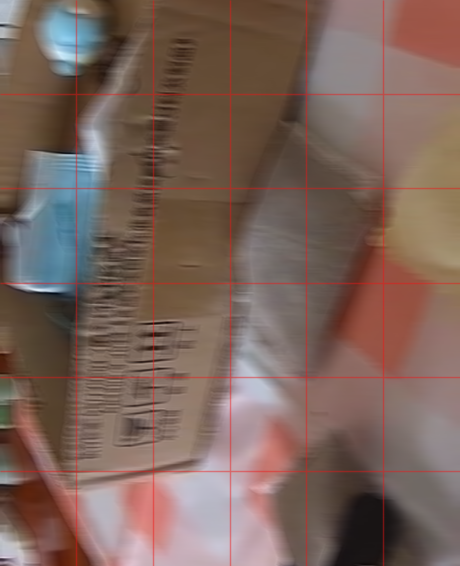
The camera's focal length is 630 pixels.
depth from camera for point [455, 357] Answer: About 21 cm
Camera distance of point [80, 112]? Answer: About 45 cm
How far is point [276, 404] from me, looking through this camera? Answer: About 29 cm
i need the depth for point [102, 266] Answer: About 26 cm
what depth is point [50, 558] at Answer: About 80 cm
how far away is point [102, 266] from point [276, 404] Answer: About 10 cm
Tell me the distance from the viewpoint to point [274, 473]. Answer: About 29 cm
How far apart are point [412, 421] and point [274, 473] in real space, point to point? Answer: About 9 cm
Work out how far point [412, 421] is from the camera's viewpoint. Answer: About 22 cm
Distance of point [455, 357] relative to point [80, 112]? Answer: About 34 cm
